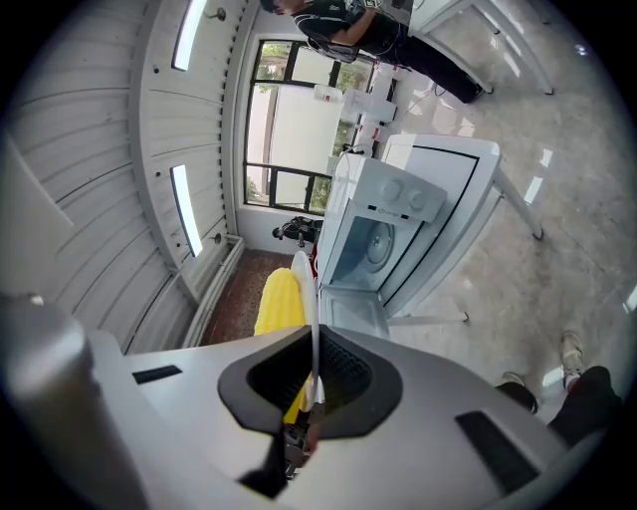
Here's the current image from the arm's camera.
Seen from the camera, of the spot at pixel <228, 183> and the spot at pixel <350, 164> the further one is the spot at pixel <228, 183>.
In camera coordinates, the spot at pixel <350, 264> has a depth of 2.3 feet.
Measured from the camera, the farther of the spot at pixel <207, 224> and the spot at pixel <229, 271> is the spot at pixel <229, 271>.
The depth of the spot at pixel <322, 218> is 11.6 feet.
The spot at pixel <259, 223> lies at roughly 11.5 feet from the camera.
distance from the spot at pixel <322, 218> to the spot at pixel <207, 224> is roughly 8.2 feet
